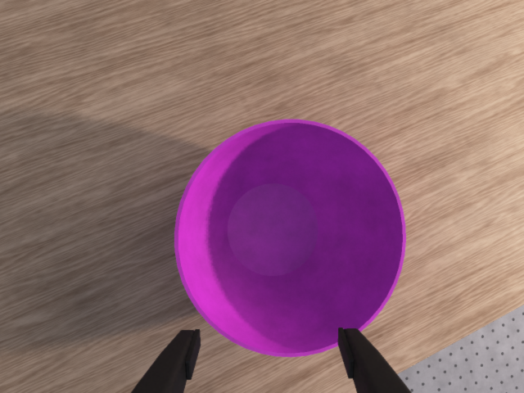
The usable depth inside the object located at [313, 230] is 11.5 centimetres.
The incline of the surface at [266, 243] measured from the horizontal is 0°.
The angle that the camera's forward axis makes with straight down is 9°.
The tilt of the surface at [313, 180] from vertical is 36°.
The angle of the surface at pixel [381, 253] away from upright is 12°.
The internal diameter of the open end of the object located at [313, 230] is 21.6 centimetres.
